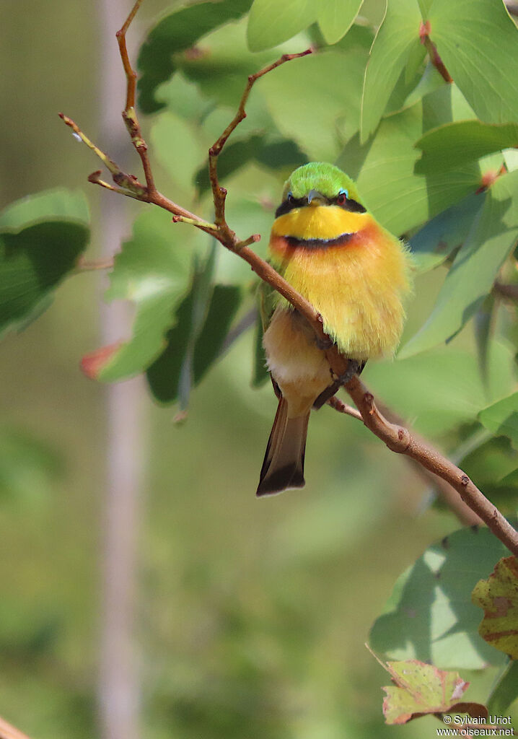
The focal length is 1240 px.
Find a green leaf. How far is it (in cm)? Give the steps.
Pixel: (148, 289)
Opposite edges: (121, 378), (169, 214)
Size in pixels = sqrt((169 - 121)^2 + (378 - 214)^2) = 171 px
Real size: about 8.0 cm
Distance from the camera = focal length * real size / size in pixels = 1240 * 8.0 / 171 = 58.0 cm
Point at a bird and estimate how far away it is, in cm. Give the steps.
Pixel: (339, 295)
Opposite edges: (288, 487), (348, 177)
Size in pixels = sqrt((348 - 288)^2 + (487 - 177)^2) = 316 px
Real size: about 14.7 cm
Distance from the camera = focal length * real size / size in pixels = 1240 * 14.7 / 316 = 57.7 cm
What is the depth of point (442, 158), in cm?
51.2
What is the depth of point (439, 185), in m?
0.532
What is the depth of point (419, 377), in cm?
61.3
